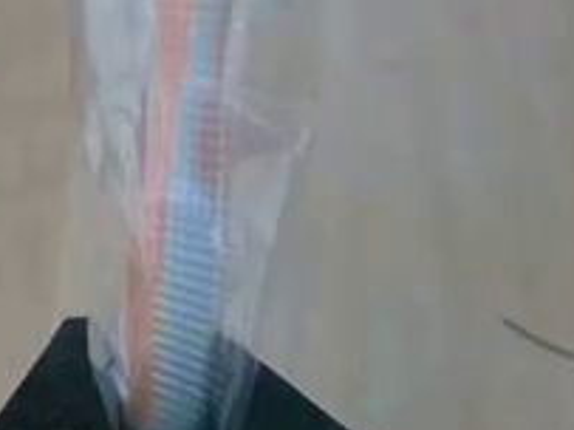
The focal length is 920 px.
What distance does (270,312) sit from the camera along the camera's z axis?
0.16 m

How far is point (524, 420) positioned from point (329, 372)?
0.096 ft

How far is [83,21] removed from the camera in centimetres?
19.5

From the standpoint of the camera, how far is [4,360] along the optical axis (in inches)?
6.69

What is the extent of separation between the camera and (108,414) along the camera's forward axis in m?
0.08

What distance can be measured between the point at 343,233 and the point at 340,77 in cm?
3.1

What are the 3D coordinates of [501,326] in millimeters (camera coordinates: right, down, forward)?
(32, 17, 155)

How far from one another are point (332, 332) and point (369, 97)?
0.146ft

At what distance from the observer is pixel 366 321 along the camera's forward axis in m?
0.16

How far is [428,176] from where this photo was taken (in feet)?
0.55

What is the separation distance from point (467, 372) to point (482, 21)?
0.06m

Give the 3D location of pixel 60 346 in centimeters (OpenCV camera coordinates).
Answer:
(-2.4, 1.4, 9.6)

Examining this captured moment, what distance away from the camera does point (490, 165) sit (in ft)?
0.54

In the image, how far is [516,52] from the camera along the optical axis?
0.566 ft

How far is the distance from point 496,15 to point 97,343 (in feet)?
0.36

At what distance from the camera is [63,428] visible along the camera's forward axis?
2.95 inches

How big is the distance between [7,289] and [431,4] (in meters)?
0.10

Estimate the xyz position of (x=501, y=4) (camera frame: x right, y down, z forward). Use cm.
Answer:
(3.7, -3.8, 17.7)
